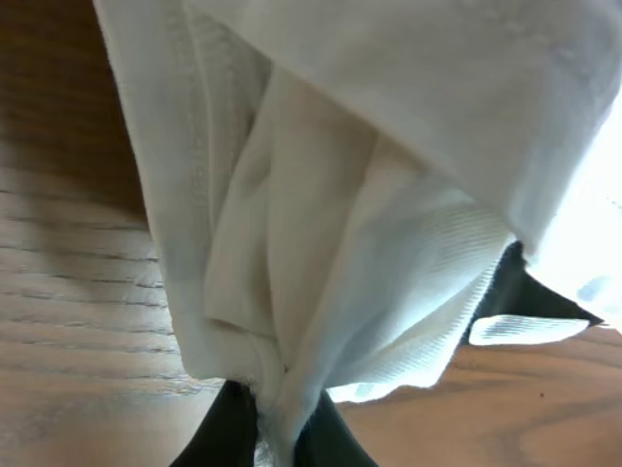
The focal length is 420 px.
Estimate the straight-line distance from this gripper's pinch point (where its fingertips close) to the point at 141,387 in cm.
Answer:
4.4

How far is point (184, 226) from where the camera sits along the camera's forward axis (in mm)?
81

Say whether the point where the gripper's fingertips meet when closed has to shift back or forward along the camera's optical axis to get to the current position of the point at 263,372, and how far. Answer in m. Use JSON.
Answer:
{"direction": "back", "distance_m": 0.017}

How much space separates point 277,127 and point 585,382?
0.179m

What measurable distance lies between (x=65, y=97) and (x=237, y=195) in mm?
36

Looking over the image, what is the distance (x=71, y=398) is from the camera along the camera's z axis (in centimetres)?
10.9

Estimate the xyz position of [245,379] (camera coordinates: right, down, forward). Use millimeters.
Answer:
(-13, 28, 81)

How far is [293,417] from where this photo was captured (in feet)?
0.232

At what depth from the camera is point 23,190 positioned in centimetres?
7.9

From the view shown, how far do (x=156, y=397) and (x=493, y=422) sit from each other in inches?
5.39

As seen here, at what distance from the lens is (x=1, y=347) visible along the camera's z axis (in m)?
0.095

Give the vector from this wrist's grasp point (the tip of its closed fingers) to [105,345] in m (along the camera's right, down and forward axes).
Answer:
(-0.043, -0.005, 0.009)

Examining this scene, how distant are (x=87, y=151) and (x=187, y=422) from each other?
8.9 centimetres

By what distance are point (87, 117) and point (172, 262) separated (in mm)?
32

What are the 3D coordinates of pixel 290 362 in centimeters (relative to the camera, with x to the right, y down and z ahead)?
(-0.4, 2.4, 7.8)

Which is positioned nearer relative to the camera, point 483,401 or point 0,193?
point 0,193

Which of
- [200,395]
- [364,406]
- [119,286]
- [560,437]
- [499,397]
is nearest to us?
[119,286]

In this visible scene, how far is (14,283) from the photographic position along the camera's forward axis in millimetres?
88

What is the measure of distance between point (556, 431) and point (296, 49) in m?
0.210

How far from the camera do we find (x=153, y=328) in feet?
0.344

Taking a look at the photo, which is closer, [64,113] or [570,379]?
[64,113]

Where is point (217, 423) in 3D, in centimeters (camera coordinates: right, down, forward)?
(-1.5, 2.9, 6.4)

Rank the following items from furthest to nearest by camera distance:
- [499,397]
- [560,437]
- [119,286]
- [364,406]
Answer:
[560,437]
[499,397]
[364,406]
[119,286]

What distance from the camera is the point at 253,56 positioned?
0.224ft

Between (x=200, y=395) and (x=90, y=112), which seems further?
(x=200, y=395)

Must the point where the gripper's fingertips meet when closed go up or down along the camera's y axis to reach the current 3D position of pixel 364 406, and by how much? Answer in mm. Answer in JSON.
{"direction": "down", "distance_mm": 26}

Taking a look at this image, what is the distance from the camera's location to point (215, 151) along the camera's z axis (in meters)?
0.075
